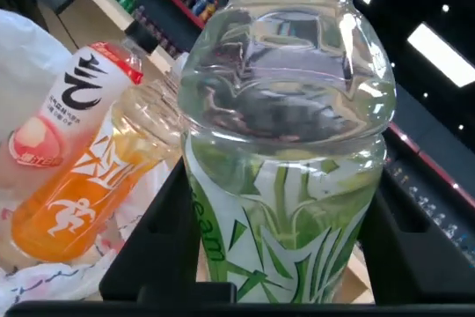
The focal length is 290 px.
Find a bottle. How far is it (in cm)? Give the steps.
Position in the image: (104, 70)
Endpoints: (0, 191), (142, 26)
Size in the image = √((142 - 0)² + (191 - 26)²) = 218 px
Real size ≈ 20.4 cm
Depth = focal length × real size / size in the image = 290 × 20.4 / 218 = 27.1 cm
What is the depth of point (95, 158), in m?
0.218
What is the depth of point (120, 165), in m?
0.220
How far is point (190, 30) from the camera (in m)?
1.992
